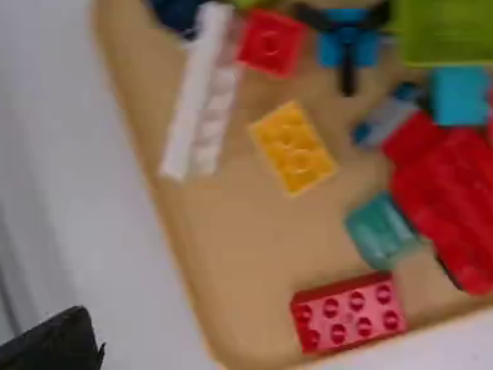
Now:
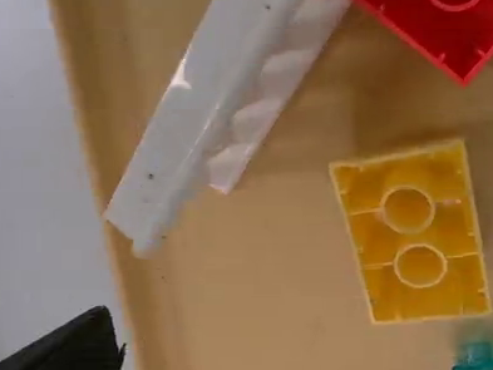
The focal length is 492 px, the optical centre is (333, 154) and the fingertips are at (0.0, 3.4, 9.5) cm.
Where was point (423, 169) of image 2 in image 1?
[286, 118]
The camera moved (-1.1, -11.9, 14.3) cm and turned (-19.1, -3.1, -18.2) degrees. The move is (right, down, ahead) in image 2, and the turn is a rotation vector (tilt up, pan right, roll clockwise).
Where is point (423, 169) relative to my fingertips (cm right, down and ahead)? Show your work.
Match in image 1: (286, 118)
Lens distortion: small
With the camera's turn undone = (286, 118) rotated by (19.1, 3.1, 18.2) degrees = (352, -65)
Shift in y = -65 − 169 = -234 px
Pixels from centre = -65 − 154 = -219 px
Depth = (focal length × move down − pixels from centre × move ahead) ÷ shift = (492 × (-11.9) − (-219) × 14.3) ÷ (-234) = (-5854.8 − (-3131.7)) ÷ (-234) = -2723.1 ÷ (-234) = 11.6 cm
Right of the camera = (x − centre x) × depth ÷ focal length = (423 − 333) × 11.6 ÷ 492 = 2.1 cm
Down from the camera = (y − centre y) × depth ÷ focal length = (169 − 154) × 11.6 ÷ 492 = 0.4 cm
From the fingertips = (right, down, depth) − fingertips = (2.1, 0.4, 11.6) − (0.0, 3.4, 9.5) = (2.1, -3.0, 2.1) cm
Between the fingers? no
